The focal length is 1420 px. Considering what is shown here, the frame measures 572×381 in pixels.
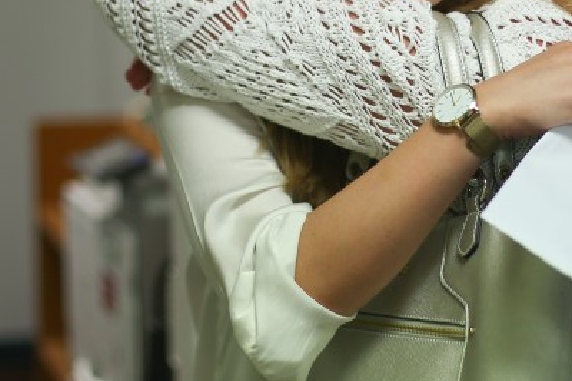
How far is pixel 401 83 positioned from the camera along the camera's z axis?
1.18 meters

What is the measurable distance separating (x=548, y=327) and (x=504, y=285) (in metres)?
0.05

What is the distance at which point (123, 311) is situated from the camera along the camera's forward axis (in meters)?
2.65

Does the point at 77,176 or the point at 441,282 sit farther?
the point at 77,176

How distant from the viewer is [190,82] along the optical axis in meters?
1.32

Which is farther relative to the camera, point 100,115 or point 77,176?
point 100,115

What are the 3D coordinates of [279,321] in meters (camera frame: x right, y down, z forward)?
(0.00, 0.11, 1.19)

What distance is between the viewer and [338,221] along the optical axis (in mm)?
1166

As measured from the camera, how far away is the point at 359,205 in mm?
1153

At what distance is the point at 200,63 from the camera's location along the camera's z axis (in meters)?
1.28

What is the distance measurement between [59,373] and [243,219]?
2.06 m

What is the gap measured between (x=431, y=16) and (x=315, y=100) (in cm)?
12

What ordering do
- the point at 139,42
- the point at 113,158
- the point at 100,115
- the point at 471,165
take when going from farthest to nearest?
the point at 100,115 → the point at 113,158 → the point at 139,42 → the point at 471,165

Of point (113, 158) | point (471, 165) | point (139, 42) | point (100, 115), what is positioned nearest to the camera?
point (471, 165)

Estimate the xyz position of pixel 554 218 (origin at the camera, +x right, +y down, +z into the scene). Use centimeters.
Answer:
(20, 2, 108)

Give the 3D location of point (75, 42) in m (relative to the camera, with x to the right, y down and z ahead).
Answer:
(-0.64, -0.46, 4.42)

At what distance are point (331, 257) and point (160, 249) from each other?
1.41 meters

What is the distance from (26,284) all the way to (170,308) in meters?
2.21

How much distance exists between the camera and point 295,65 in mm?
1228

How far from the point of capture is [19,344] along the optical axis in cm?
457

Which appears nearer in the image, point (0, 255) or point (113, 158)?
point (113, 158)

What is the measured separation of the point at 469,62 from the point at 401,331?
0.24 m

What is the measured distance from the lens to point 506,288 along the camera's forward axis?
3.83ft
